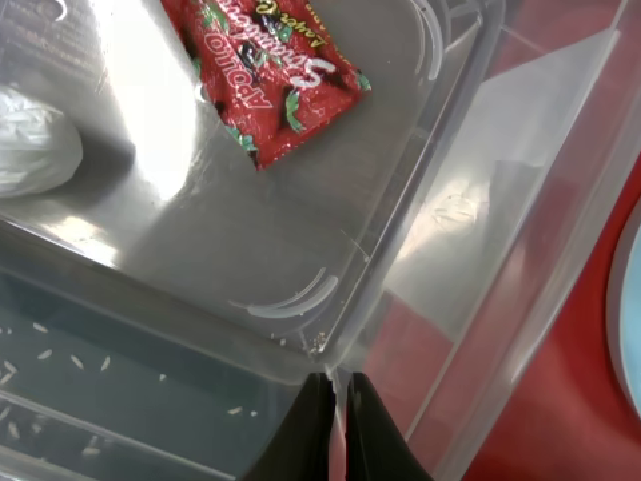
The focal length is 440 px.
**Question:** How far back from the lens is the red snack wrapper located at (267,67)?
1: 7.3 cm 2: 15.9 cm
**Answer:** 2

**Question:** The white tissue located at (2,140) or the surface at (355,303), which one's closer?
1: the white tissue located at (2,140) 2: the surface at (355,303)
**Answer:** 1

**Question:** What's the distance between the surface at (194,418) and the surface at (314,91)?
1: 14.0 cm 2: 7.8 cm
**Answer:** 1

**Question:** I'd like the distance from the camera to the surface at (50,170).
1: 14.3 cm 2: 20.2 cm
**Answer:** 1

